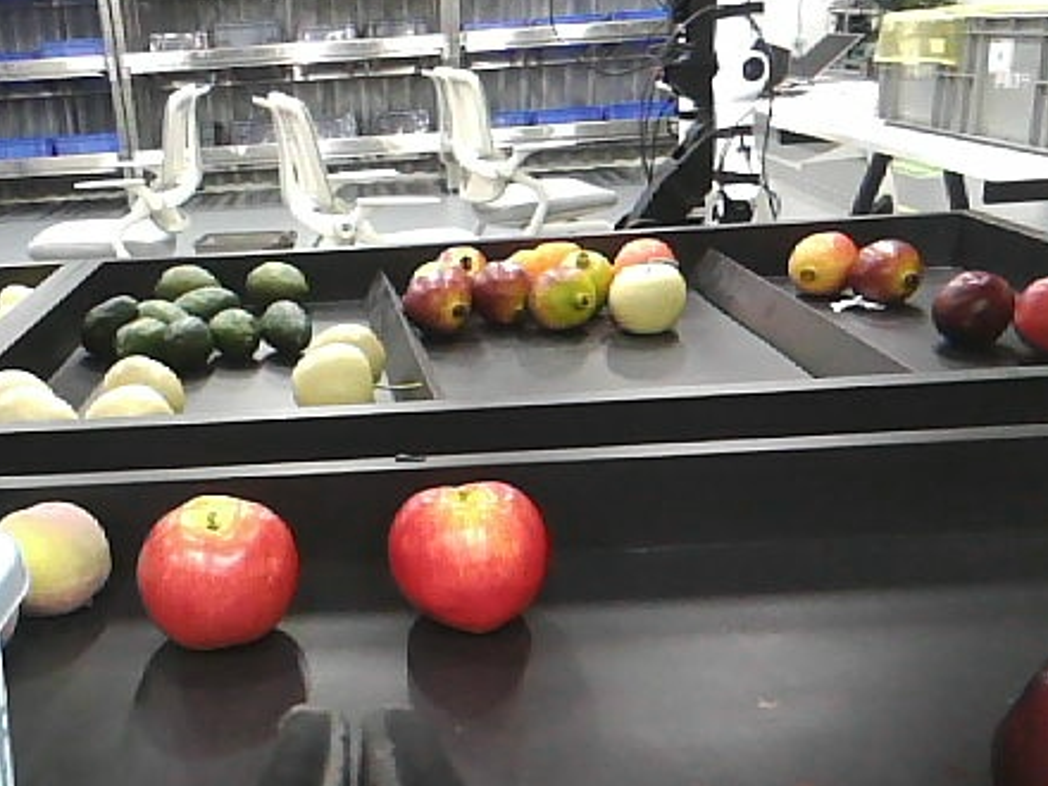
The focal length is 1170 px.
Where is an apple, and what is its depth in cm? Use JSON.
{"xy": [470, 544], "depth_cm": 68.9}
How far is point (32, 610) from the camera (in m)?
0.765
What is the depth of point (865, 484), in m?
0.804
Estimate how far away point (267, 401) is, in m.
1.174
